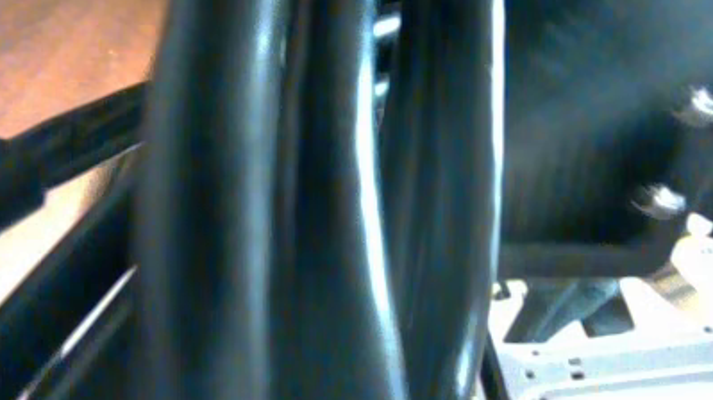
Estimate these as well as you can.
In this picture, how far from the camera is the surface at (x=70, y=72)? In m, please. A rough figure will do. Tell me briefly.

The surface at (x=70, y=72) is at a depth of 0.50 m.

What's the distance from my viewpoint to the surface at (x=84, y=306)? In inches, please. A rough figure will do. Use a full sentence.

The surface at (x=84, y=306) has a depth from the camera of 3 in.

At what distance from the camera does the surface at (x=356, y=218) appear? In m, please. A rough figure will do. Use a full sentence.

The distance between the lens and the surface at (x=356, y=218) is 0.07 m.

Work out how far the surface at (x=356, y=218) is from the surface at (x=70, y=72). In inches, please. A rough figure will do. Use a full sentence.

A straight line from the surface at (x=356, y=218) to the surface at (x=70, y=72) would be 20 in long.

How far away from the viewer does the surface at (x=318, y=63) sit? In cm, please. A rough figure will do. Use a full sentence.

The distance between the lens and the surface at (x=318, y=63) is 7 cm.

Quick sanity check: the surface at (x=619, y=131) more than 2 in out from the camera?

Yes.

